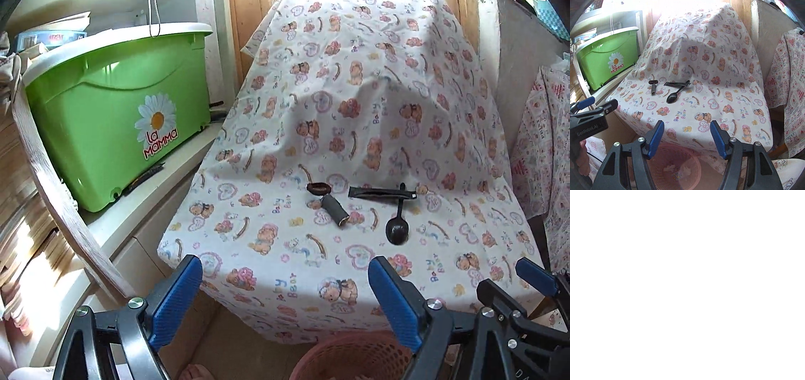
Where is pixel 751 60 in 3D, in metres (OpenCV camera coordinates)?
(0.278, -0.166, 0.288)

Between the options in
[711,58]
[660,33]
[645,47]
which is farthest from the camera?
[645,47]

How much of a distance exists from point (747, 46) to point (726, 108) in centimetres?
30.8

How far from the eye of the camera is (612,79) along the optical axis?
14.71 inches

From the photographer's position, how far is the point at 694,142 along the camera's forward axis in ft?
0.533

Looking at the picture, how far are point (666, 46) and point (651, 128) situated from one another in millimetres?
300

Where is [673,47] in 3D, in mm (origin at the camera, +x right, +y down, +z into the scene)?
(-52, -189, 293)

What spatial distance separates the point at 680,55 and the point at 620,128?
540mm

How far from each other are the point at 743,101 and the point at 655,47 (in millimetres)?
403

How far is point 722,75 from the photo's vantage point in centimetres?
28.3

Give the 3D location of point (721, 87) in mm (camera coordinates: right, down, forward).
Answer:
(113, -36, 287)

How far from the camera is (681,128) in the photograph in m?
0.177

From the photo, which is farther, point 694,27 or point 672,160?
point 672,160

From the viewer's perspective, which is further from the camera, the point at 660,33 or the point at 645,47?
the point at 645,47

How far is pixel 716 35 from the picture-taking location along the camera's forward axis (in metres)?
0.265

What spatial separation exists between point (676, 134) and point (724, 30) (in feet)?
1.312

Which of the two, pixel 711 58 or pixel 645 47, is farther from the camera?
pixel 645 47

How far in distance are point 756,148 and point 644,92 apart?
0.320 m

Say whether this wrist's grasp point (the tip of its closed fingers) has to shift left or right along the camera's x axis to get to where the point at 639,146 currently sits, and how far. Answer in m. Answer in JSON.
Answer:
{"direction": "left", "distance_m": 0.042}

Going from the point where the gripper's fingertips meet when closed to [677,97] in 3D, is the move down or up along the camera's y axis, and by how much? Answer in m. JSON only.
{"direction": "up", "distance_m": 0.040}

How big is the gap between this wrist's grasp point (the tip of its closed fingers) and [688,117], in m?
0.073

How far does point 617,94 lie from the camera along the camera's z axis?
0.941ft

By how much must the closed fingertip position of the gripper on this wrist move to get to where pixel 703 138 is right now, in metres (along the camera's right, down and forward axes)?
(0.029, 0.040, 0.030)

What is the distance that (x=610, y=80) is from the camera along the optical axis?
362 millimetres

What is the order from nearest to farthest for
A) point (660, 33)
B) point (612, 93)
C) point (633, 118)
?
point (633, 118)
point (612, 93)
point (660, 33)

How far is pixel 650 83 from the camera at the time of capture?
0.994 feet

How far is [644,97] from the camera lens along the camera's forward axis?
0.263 meters
